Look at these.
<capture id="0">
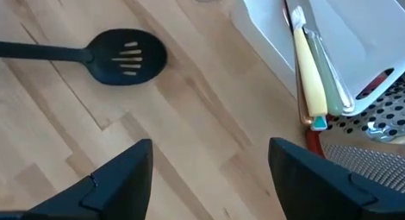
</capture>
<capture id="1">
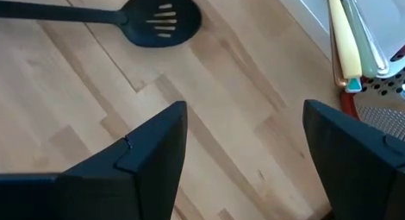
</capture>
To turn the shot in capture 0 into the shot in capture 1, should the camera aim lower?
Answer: Yes
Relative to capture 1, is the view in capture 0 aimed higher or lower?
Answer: Higher
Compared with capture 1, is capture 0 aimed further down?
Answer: No
